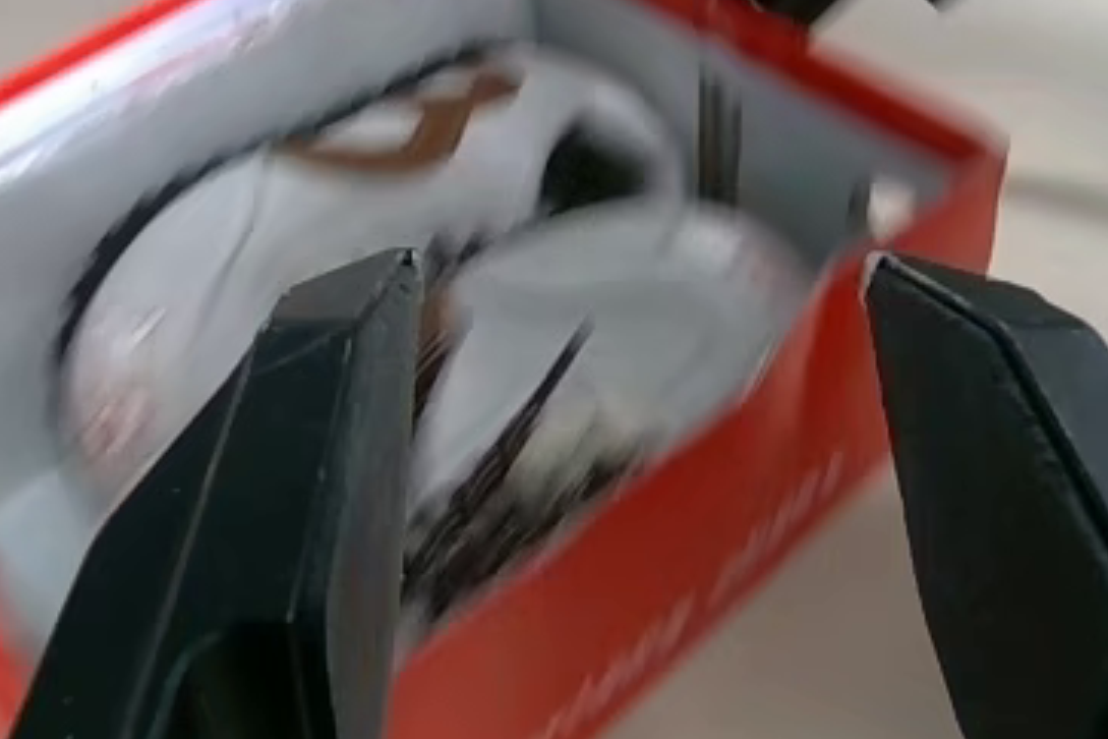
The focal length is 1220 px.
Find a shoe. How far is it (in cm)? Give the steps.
Position in the image: (508, 138)
Endpoints: (61, 388), (618, 84)
Span in the image = sqrt((618 - 61)**2 + (388 - 84)**2) = 635 px
Actual span ~ 14.6 cm
Depth = focal length * actual span / span in the image = 1220 * 14.6 / 635 = 28.1 cm
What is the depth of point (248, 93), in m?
0.288
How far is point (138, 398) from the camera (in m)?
0.248
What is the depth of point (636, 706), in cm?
24.5
